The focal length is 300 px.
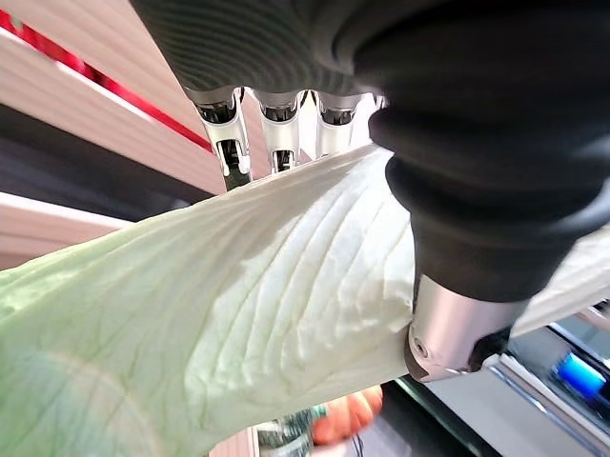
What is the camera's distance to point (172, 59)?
79mm

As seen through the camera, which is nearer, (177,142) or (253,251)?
(253,251)

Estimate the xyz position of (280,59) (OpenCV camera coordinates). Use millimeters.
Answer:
(-7, -42, 67)

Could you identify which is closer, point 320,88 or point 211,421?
point 320,88

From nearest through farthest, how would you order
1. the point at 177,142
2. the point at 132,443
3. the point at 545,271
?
the point at 545,271, the point at 132,443, the point at 177,142

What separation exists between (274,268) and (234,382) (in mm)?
43

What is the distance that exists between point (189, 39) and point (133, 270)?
0.287ft

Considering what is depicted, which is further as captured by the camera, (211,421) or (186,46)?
(211,421)

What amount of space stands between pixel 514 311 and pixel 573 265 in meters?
0.07

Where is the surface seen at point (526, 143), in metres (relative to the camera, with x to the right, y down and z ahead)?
(0.033, -0.016, 0.046)

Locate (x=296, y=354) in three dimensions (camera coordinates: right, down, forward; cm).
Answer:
(-0.5, 3.9, 10.6)

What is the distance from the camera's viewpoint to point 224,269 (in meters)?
0.12

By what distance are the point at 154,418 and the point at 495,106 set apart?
12.9 cm

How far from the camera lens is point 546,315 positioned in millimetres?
118

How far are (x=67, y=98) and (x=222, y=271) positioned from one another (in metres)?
0.23

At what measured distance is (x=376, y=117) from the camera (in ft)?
0.20

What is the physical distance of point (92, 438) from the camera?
4.04 inches

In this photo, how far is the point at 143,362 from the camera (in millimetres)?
108

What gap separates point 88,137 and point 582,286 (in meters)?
0.36

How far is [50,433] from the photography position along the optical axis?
103 millimetres

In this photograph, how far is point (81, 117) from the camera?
0.25 metres

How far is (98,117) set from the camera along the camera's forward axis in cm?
25.7

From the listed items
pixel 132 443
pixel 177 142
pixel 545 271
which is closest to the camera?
pixel 545 271
